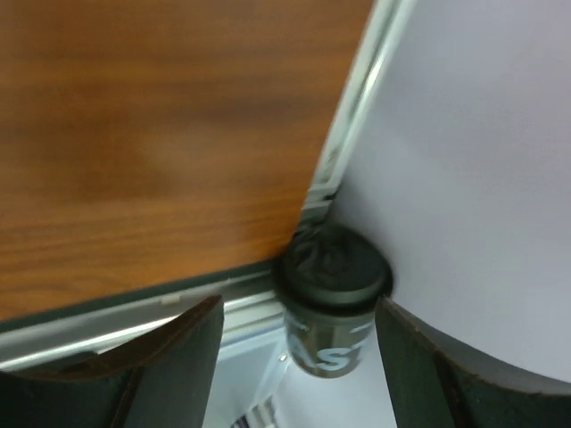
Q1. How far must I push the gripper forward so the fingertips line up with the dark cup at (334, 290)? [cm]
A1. approximately 3.4 centimeters

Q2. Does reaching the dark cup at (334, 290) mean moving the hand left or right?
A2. right

